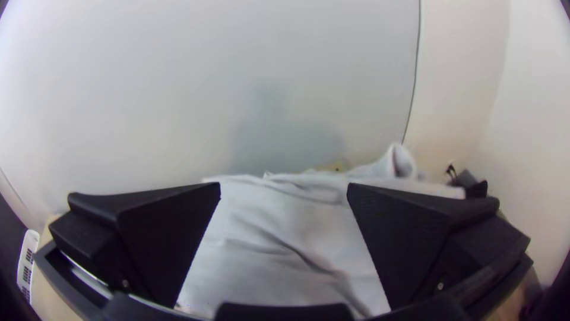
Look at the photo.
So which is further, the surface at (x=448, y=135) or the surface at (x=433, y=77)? the surface at (x=448, y=135)
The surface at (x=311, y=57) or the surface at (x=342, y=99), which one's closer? the surface at (x=311, y=57)
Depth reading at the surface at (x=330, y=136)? 505 millimetres
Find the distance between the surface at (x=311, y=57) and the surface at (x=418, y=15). 326 millimetres
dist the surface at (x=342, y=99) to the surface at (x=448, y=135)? 634 millimetres
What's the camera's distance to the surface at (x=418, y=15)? 368 millimetres
